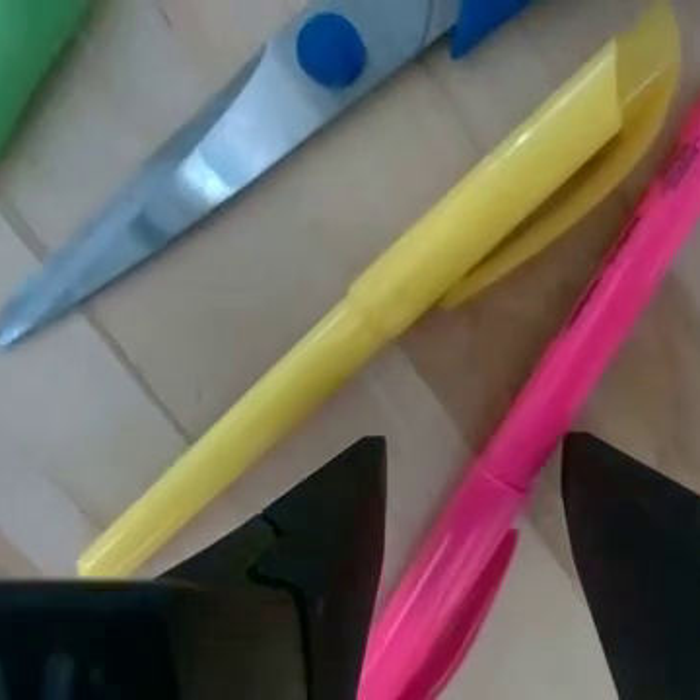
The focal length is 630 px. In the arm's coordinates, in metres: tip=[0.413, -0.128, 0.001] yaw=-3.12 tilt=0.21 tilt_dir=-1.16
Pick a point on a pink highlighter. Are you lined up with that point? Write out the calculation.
Pink highlighter: pixel (422, 632)
Where the gripper would land: (478, 463)
Gap right in the image ≈ -0.010 m
Gap up in the image ≈ -0.032 m
Image right, in the arm's axes = (cos(yaw), sin(yaw)) = (cos(-3.12), sin(-3.12)) = (-1.000, -0.022)
Image up, in the arm's axes = (-sin(yaw), cos(yaw)) = (0.022, -1.000)
Move = gap right × image right + gap up × image up = -0.010 × (-1.000, -0.022) + (-0.032) × (0.022, -1.000) = (0.009, 0.032) m
New position = tip + move = (0.413, -0.128) + (0.009, 0.032) = (0.422, -0.096) m
Length of the move = √(0.009² + 0.032²) = 0.033 m
Lined up (within 0.02 m)? 0.033 ≥ 0.02, so no
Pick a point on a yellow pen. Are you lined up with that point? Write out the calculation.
Yellow pen: pixel (574, 148)
Where the gripper would land: (478, 463)
Gap right in the image ≈ 0.014 m
Gap up in the image ≈ 0.052 m
Image right, in the arm's axes = (cos(yaw), sin(yaw)) = (cos(-3.12), sin(-3.12)) = (-1.000, -0.022)
Image up, in the arm's axes = (-sin(yaw), cos(yaw)) = (0.022, -1.000)
Move = gap right × image right + gap up × image up = 0.014 × (-1.000, -0.022) + 0.052 × (0.022, -1.000) = (-0.013, -0.052) m
New position = tip + move = (0.413, -0.128) + (-0.013, -0.052) = (0.400, -0.180) m
Length of the move = √((-0.013)² + (-0.052)²) = 0.054 m
Lined up (within 0.02 m)? 0.054 ≥ 0.02, so no
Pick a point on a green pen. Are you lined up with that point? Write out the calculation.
Green pen: pixel (20, 32)
Where the gripper would land: (478, 463)
Gap right in the image ≈ -0.072 m
Gap up in the image ≈ 0.071 m
Image right, in the arm's axes = (cos(yaw), sin(yaw)) = (cos(-3.12), sin(-3.12)) = (-1.000, -0.022)
Image up, in the arm's axes = (-sin(yaw), cos(yaw)) = (0.022, -1.000)
Move = gap right × image right + gap up × image up = -0.072 × (-1.000, -0.022) + 0.071 × (0.022, -1.000) = (0.074, -0.069) m
New position = tip + move = (0.413, -0.128) + (0.074, -0.069) = (0.487, -0.197) m
Length of the move = √(0.074² + (-0.069)²) = 0.101 m
Lined up (within 0.02 m)? 0.101 ≥ 0.02, so no
